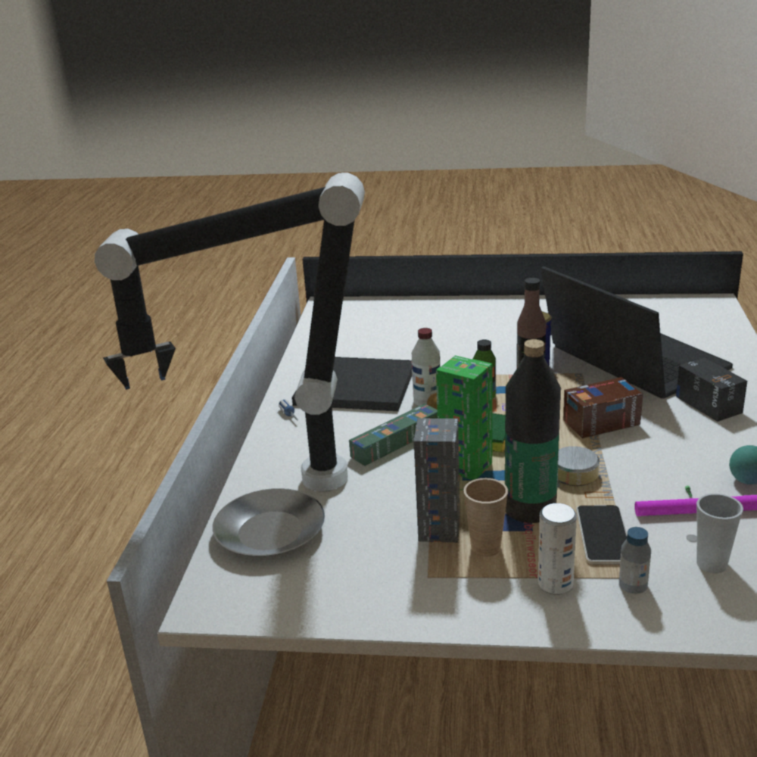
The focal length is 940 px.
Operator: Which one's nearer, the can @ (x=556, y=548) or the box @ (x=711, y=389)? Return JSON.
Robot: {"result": "can"}
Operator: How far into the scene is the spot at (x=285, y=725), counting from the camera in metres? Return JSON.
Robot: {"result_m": 2.09}
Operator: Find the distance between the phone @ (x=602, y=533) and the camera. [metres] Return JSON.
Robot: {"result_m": 1.53}
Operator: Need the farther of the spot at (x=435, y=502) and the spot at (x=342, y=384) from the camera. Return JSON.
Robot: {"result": "spot at (x=342, y=384)"}
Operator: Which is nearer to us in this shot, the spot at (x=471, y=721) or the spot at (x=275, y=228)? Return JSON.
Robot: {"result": "spot at (x=275, y=228)"}
